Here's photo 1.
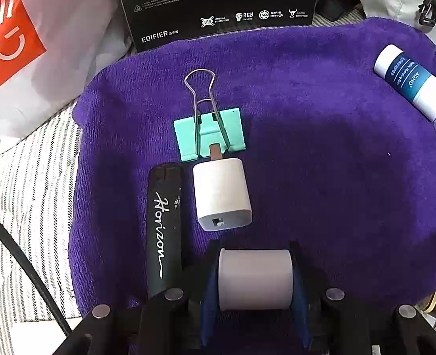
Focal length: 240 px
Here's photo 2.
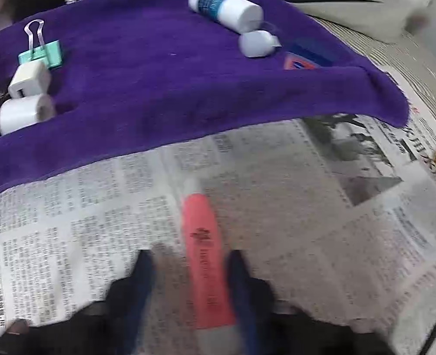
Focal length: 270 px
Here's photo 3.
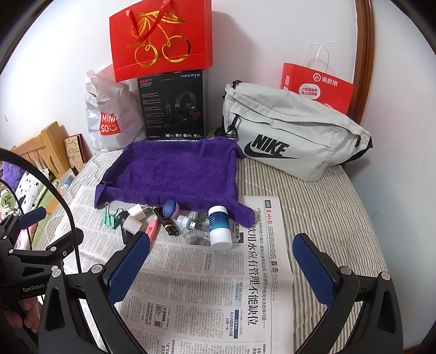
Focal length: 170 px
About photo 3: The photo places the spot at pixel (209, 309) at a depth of 0.20 m.
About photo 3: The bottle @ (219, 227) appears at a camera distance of 0.27 m.
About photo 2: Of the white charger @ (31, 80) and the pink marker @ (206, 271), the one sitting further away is the white charger.
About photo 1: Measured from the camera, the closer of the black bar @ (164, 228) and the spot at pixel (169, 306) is the spot at pixel (169, 306).
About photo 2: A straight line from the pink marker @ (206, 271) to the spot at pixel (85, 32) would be 0.27 m long.
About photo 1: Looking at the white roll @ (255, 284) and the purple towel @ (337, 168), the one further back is the purple towel.
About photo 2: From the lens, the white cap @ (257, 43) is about 0.20 m away.
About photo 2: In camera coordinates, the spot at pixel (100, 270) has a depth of 0.12 m.
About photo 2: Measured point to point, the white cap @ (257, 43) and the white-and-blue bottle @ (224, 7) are 0.06 m apart.
